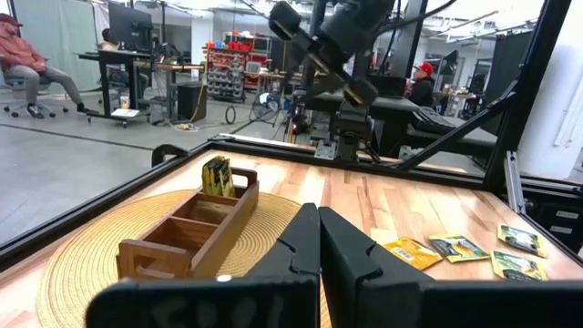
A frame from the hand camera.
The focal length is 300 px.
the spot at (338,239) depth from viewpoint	3.1 inches
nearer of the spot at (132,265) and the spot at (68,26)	The spot at (132,265)
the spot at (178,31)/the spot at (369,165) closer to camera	The spot at (369,165)
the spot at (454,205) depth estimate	23.4 inches
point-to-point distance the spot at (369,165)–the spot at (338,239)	26.5 inches
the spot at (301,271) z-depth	2.4 inches
